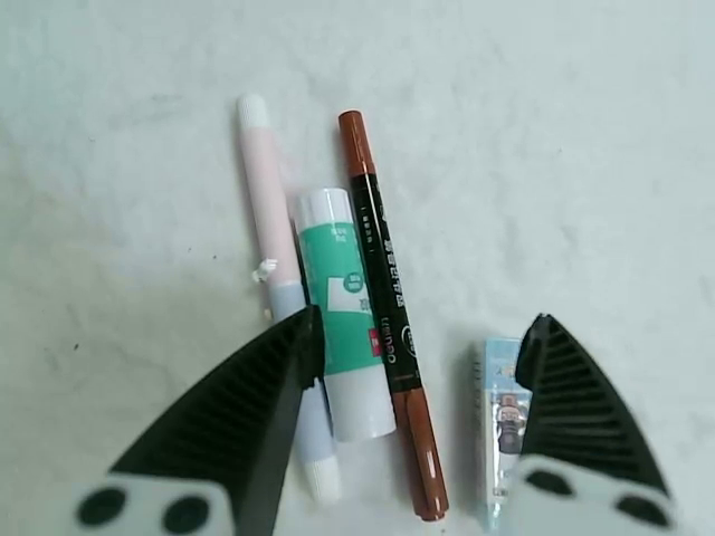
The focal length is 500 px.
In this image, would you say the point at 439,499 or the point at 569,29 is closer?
the point at 439,499

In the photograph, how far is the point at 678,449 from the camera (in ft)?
0.574

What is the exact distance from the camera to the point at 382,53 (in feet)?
0.664

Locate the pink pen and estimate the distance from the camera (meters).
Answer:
[263, 213], 0.183 meters

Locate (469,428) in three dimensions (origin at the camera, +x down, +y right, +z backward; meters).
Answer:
(0.055, 0.035, -0.175)

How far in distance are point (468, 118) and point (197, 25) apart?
0.115 meters

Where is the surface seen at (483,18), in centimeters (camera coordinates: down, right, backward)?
(-10.2, 4.7, -20.6)

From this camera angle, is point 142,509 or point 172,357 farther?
point 172,357

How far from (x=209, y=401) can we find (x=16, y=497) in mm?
121

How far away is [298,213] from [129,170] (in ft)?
0.227

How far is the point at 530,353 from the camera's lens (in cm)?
11.5

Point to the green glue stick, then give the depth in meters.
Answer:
(339, 302), 0.167 meters

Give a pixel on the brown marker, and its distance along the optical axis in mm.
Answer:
(378, 280), 175 mm

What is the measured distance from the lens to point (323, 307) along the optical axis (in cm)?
16.8

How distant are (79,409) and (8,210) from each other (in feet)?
0.257

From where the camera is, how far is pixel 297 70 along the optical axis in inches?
7.86

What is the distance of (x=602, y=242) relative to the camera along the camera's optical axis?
0.619 feet

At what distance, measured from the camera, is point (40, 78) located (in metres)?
0.196

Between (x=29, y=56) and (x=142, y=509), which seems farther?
(x=29, y=56)

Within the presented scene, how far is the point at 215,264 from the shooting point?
18.4cm
